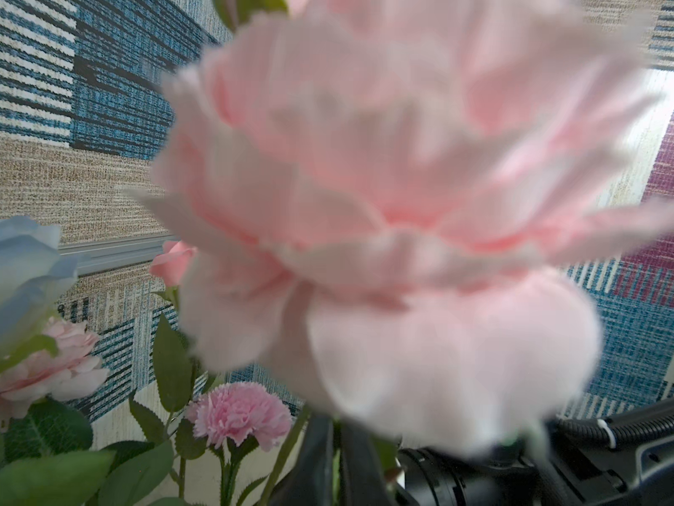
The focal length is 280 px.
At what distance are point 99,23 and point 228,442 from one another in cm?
47.3

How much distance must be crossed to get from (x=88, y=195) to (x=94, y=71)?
0.487ft

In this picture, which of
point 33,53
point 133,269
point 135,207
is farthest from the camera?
point 133,269

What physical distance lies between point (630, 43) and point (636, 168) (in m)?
0.203

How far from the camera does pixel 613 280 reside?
527mm

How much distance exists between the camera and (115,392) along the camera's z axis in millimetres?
511

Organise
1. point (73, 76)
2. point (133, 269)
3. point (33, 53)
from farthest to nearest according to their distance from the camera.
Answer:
1. point (133, 269)
2. point (73, 76)
3. point (33, 53)

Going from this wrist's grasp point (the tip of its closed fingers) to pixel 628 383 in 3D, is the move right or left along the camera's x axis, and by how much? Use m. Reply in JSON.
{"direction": "right", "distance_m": 0.563}

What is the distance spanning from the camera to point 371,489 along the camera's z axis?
0.203 ft

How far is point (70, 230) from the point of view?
37.6 cm

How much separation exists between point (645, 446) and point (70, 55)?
2.242 feet

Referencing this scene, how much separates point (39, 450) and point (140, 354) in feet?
1.532

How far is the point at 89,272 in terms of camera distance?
1.368 feet

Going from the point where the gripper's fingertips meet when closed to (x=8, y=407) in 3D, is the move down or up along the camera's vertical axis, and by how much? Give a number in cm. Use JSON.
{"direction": "down", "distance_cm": 2.2}

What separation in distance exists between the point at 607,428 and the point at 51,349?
40.3 centimetres

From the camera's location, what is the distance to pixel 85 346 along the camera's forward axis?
18.2 cm

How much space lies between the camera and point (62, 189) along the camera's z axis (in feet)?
1.165

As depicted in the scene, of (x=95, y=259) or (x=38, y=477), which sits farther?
(x=95, y=259)

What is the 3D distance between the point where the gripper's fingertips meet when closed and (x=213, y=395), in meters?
0.149

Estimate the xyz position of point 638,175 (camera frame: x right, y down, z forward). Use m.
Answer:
(0.547, -0.131, 0.502)

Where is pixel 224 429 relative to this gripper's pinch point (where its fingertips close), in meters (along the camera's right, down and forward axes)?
(-0.077, 0.063, 0.098)

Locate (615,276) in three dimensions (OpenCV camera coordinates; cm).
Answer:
(52.3, 4.1, 52.5)

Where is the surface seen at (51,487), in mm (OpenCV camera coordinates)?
(-112, 86, 115)

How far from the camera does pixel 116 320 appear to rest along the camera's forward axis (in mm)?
484

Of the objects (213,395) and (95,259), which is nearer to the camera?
(213,395)

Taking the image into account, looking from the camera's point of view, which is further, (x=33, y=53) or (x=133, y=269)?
(x=133, y=269)

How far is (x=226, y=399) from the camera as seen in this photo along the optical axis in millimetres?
206
